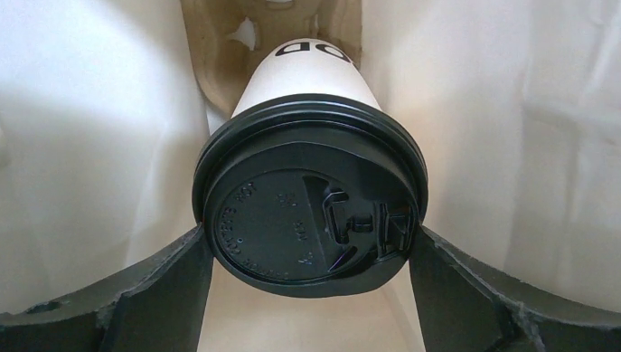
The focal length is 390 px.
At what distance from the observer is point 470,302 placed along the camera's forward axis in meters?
0.088

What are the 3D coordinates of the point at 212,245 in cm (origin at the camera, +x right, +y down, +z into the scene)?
(-3.3, 2.4, 13.3)

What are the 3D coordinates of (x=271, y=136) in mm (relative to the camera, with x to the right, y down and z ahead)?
(-12, -12, 122)

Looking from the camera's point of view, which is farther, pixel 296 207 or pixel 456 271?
pixel 296 207

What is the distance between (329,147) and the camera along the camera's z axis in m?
0.119

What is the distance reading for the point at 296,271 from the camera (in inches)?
5.60

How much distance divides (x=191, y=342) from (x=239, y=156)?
0.059 metres

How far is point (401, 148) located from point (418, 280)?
0.045 m

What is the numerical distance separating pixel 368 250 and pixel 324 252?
0.051 feet

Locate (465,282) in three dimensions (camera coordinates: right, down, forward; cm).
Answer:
(3.7, 2.6, 9.2)

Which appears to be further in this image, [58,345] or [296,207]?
[296,207]

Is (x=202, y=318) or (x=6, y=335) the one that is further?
(x=202, y=318)

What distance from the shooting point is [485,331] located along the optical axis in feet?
0.264

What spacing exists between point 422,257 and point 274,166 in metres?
0.057

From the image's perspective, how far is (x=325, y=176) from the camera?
0.123 metres

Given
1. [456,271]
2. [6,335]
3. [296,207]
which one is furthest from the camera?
[296,207]

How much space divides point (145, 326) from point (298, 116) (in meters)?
0.072

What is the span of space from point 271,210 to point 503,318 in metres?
0.076

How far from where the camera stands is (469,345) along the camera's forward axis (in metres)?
0.088

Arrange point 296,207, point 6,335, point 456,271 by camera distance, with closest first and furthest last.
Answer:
1. point 6,335
2. point 456,271
3. point 296,207

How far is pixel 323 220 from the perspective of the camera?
0.131m

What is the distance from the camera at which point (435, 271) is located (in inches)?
4.52

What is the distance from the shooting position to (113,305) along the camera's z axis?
7.6 cm
